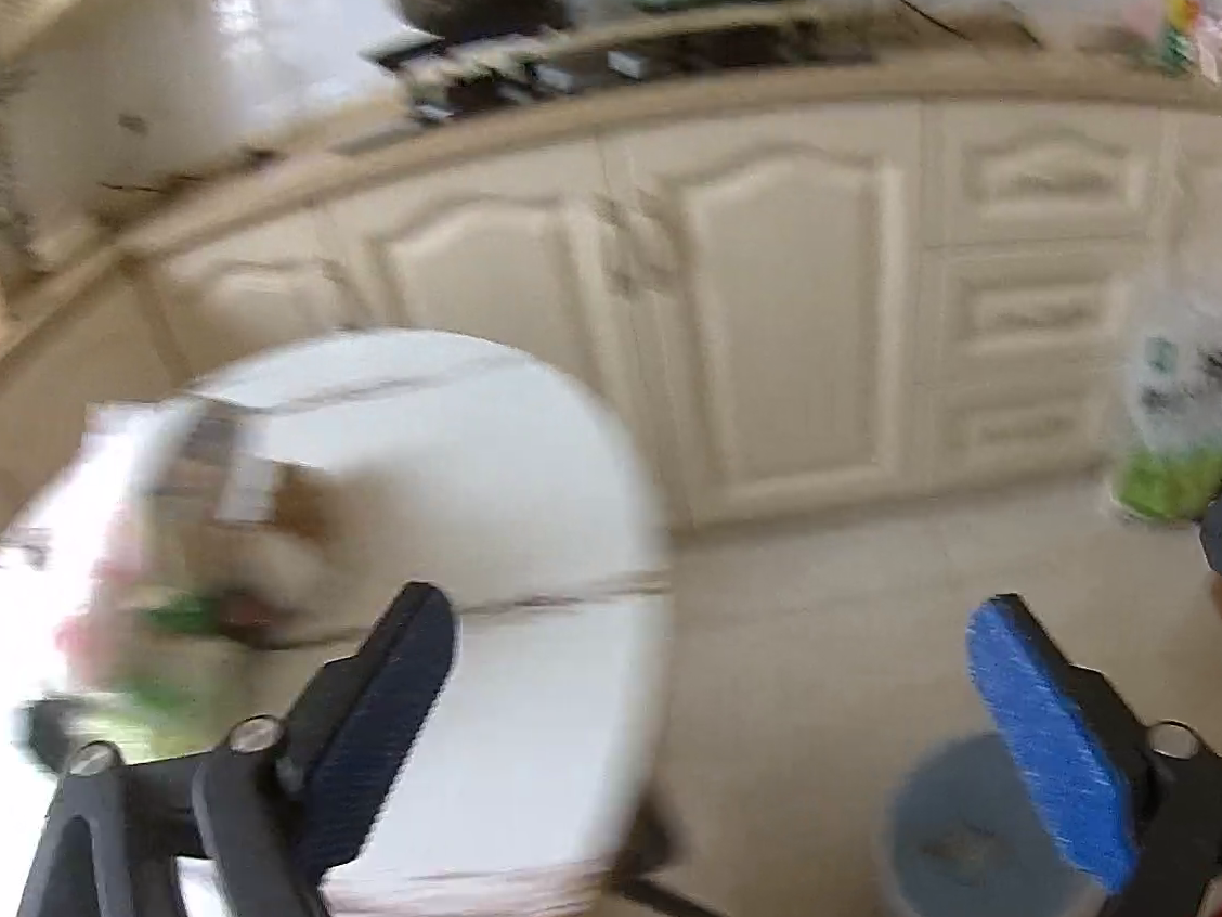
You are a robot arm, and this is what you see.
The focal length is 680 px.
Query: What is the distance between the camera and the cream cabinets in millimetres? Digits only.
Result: 933
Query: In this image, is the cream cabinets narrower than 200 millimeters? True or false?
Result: False.
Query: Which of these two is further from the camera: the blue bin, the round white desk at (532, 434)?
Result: blue bin
